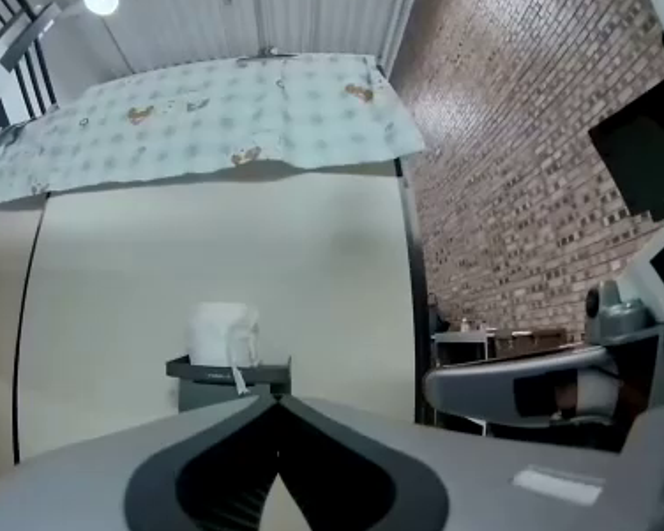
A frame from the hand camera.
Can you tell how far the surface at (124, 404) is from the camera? 36.2 centimetres
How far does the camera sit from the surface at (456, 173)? 269.5 centimetres
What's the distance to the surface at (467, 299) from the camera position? 256.3 centimetres
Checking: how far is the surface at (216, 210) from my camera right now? 47.9 centimetres
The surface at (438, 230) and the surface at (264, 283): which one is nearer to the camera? The surface at (264, 283)
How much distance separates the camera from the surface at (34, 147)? 45.5 centimetres
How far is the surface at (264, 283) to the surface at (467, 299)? 257.6 centimetres
